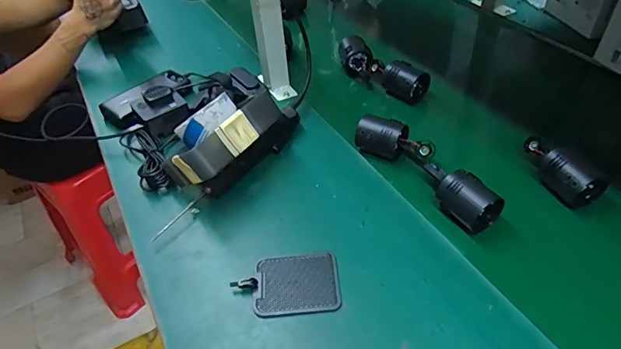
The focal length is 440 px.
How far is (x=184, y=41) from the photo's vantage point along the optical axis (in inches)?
38.61

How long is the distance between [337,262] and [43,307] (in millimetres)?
1280

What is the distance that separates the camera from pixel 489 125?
1.11 m

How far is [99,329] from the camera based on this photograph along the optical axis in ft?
4.43

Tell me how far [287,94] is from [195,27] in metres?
0.33

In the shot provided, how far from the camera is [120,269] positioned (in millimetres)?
1300

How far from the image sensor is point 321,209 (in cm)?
60.0

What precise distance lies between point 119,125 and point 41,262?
109.2cm

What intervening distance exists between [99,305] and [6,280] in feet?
1.33

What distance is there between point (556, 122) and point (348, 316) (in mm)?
772

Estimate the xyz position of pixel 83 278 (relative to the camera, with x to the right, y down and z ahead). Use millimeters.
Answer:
(-756, 346, 1462)

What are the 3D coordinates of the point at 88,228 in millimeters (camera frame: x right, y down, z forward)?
(-612, 149, 1209)

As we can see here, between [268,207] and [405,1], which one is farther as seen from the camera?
[405,1]

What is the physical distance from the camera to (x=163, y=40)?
100.3 cm

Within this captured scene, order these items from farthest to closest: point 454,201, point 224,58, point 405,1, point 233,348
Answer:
point 405,1 > point 224,58 > point 454,201 > point 233,348

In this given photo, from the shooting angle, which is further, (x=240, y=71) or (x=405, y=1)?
(x=405, y=1)

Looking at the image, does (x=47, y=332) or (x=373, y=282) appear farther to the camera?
(x=47, y=332)

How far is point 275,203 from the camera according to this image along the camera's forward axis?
2.002 ft

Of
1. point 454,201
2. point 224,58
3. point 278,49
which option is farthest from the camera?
point 224,58

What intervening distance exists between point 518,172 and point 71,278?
4.567ft

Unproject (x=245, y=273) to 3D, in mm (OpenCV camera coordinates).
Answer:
(-78, 118, 526)

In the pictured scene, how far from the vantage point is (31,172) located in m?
1.05

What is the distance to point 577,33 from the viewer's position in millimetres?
922
